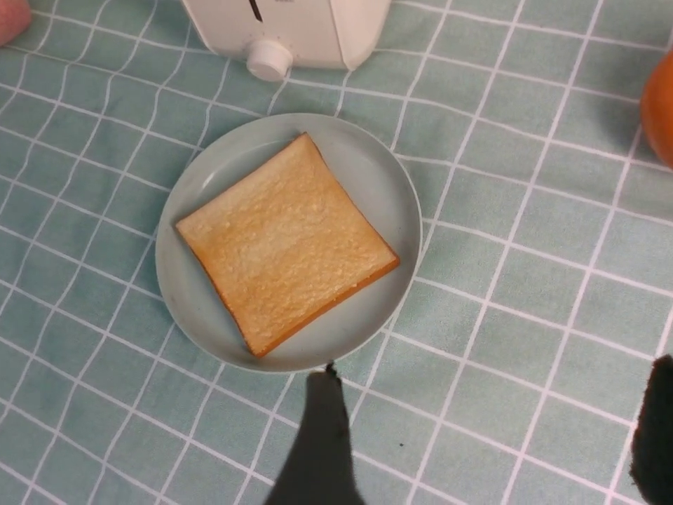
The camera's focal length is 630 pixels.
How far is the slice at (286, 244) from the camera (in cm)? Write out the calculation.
Actual size ~ 10.9 cm
Edge pixels: (218, 293), (350, 199)
Apparent size = sqrt((350 - 218)**2 + (293 - 199)**2) = 162 px
Distance = focal length * actual size / apparent size = 630 * 10.9 / 162 = 42.4 cm
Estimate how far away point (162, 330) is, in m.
0.468
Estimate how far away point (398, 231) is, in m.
0.428
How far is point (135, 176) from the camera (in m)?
0.513
